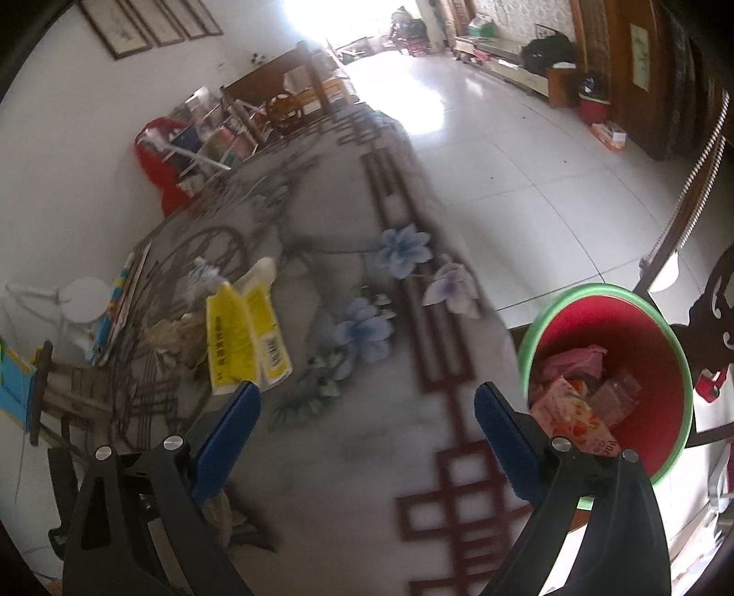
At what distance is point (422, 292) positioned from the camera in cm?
23.6

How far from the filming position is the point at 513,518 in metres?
0.130

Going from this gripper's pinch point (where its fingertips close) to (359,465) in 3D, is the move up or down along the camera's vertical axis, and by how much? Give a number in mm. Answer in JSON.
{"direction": "down", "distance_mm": 80}

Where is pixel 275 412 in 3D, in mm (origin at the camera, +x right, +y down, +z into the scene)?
(-82, 94, 232)

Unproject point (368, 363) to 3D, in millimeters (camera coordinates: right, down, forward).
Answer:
(1, 44, 224)

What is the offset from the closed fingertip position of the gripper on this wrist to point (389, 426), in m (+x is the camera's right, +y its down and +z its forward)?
(0.015, 0.050, 0.064)

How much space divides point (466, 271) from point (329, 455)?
0.631 ft

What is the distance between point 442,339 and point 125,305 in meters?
0.696

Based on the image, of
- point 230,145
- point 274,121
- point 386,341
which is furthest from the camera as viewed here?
point 230,145

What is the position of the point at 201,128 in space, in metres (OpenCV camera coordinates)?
(-0.819, -0.889, 1.003)

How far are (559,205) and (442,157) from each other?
77.6cm

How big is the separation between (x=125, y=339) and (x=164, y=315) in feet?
0.658

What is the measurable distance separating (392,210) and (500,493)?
287mm

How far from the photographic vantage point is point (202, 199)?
57.8cm

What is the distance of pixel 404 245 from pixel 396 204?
2.58 inches

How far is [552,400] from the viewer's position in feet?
0.892

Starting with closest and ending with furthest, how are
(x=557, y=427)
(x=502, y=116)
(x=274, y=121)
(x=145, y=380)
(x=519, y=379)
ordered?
(x=519, y=379)
(x=557, y=427)
(x=145, y=380)
(x=274, y=121)
(x=502, y=116)

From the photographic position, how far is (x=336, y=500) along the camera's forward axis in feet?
0.584

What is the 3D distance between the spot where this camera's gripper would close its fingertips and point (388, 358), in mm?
92

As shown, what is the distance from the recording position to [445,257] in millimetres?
245

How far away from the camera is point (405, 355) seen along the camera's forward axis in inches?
8.51

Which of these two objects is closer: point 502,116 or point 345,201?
point 345,201

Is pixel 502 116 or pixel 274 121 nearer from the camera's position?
pixel 274 121

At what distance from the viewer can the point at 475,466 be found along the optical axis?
0.516 feet

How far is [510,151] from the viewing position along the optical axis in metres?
1.323

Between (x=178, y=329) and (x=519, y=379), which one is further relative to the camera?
(x=178, y=329)

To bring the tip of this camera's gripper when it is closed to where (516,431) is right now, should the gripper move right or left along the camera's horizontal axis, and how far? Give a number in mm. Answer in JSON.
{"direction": "right", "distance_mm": 45}
